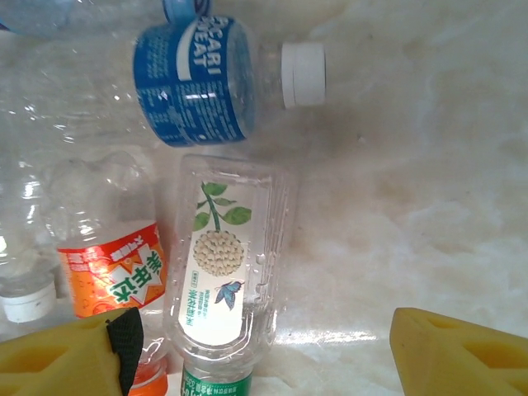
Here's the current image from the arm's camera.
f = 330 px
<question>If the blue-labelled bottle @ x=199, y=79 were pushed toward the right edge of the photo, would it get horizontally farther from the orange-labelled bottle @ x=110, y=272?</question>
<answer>yes</answer>
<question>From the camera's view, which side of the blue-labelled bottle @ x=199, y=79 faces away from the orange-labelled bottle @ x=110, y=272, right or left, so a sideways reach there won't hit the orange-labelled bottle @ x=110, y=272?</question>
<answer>right</answer>
